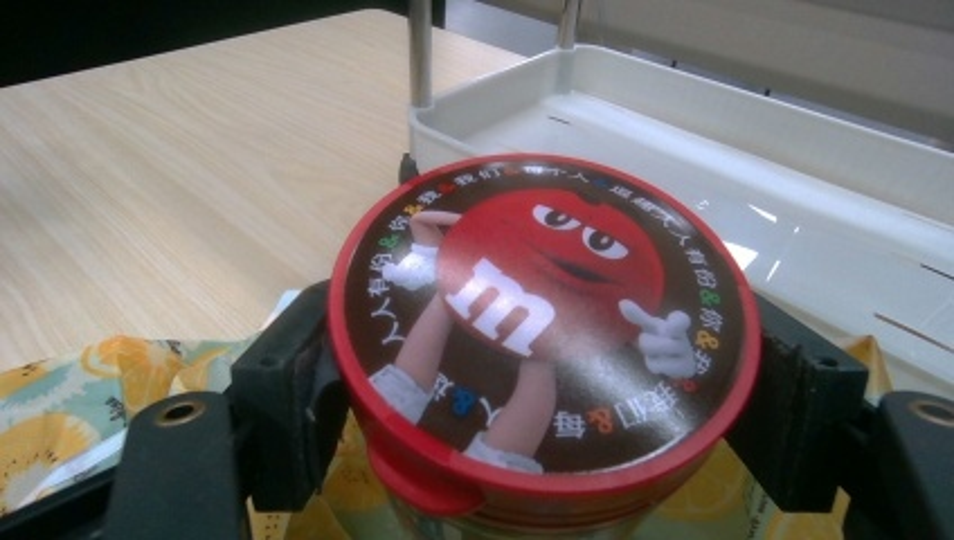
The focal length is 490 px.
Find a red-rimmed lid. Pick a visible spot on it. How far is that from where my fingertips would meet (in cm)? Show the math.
Where the fingertips would meet: pixel (514, 298), depth ≈ 11.2 cm
Red-rimmed lid: pixel (545, 318), depth ≈ 7.3 cm
Ahead = object depth − fingertip depth = 7.3 − 11.2 = -3.9 cm
Right of the fingertips ≈ 0.1 cm
Down from the fingertips ≈ 0.1 cm
Straight-line distance = √(ahead² + right² + down²) = √((-3.9)² + 0.1² + 0.1²) = 3.9 cm
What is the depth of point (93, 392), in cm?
16.4
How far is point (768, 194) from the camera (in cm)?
33.0
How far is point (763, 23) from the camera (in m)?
1.314
